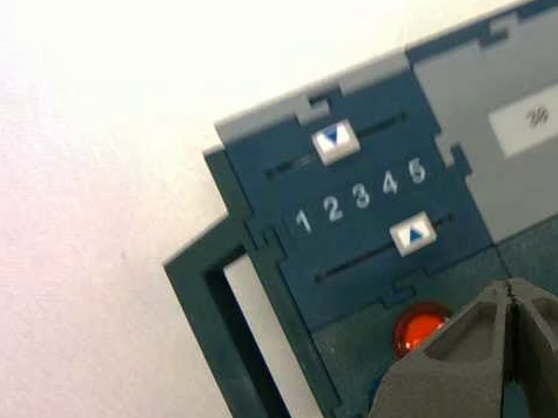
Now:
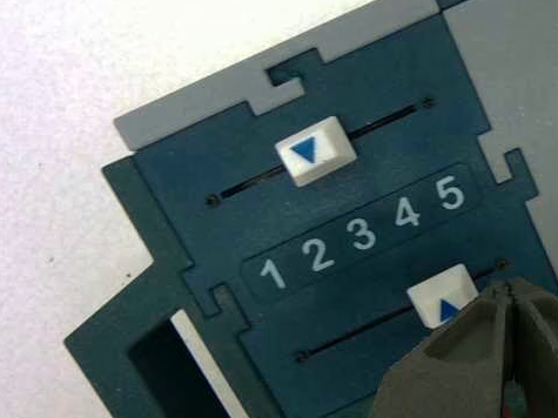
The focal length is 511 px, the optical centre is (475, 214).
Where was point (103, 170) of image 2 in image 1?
[204, 154]
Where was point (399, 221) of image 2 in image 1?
[385, 187]
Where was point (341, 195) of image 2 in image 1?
[350, 172]
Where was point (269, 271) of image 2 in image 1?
[301, 219]
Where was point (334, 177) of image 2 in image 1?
[346, 161]
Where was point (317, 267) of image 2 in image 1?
[332, 217]
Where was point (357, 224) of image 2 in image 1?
[358, 188]
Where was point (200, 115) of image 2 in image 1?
[266, 123]
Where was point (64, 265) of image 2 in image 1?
[131, 260]
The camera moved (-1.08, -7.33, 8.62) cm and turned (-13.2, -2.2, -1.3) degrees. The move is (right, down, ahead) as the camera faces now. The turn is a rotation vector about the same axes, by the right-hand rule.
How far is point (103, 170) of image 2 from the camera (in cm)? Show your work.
Match in image 1: (204, 154)
Lens distortion: small
Without the rotation = (204, 154) rotated by (13.2, 2.2, 1.3) degrees = (217, 25)
Shift in y = 25 - 170 = -145 px
Pixels from centre = 25 - 214 = -189 px
Depth = (focal length * move down - pixels from centre * move ahead) / shift = (511 * (-7.33) - (-189) * 8.62) / (-145) = (-3745.63 - (-1629.18)) / (-145) = -2116.45 / (-145) = 14.6 cm
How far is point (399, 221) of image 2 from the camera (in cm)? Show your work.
Match in image 1: (385, 187)
Lens distortion: small
Without the rotation = (385, 187) rotated by (13.2, 2.2, 1.3) degrees = (404, 64)
Shift in y = 64 - 221 = -157 px
Pixels from centre = 64 - 214 = -150 px
Depth = (focal length * move down - pixels from centre * move ahead) / shift = (511 * (-7.33) - (-150) * 8.62) / (-157) = (-3745.63 - (-1293)) / (-157) = -2452.63 / (-157) = 15.6 cm
